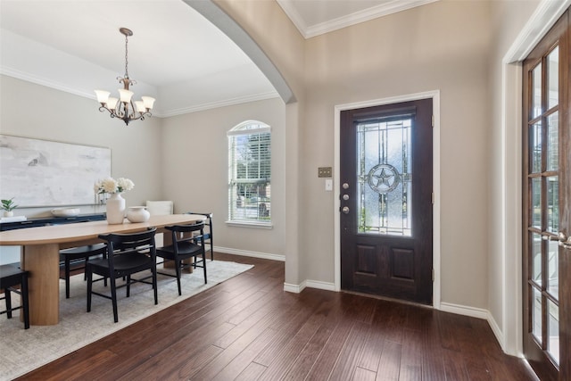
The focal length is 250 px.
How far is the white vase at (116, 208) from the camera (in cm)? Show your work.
Edge pixels: (115, 193), (115, 224)
Actual size ~ 37.7 cm
Size in the image = 224 - 193 = 31 px
Distance from the camera = focal length * actual size / size in the image = 250 * 37.7 / 31 = 304.0 cm
